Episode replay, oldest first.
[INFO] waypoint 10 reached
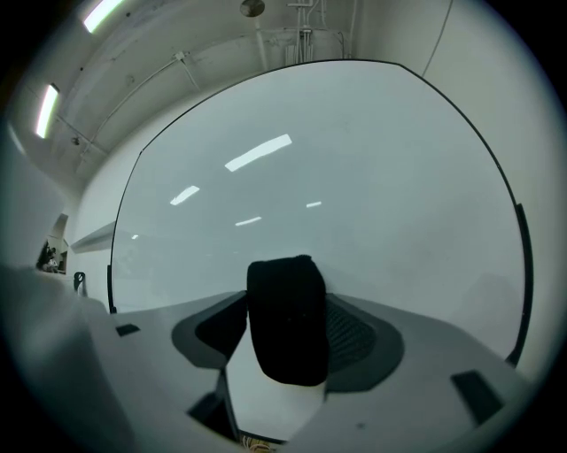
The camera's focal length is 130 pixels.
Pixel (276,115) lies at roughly one hundred ninety-four millimetres from the camera.
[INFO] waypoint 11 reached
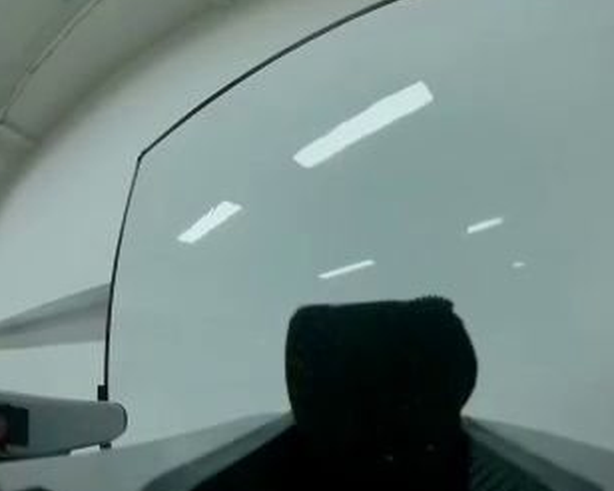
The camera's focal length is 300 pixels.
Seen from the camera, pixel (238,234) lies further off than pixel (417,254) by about one hundred fifty-eight millimetres.
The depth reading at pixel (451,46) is three hundred fourteen millimetres.
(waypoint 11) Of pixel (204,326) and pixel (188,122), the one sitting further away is pixel (188,122).
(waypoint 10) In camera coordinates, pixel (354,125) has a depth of one hundred fifty-two millimetres.
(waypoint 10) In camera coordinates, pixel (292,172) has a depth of one hundred fifty-four millimetres.
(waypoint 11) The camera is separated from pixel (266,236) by three hundred eighty millimetres.
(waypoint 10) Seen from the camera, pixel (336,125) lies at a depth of one hundred fifty-eight millimetres.
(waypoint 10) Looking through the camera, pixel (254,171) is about one hundred seventy-one millimetres away.
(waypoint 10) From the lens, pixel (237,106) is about two hundred forty-one millimetres away.
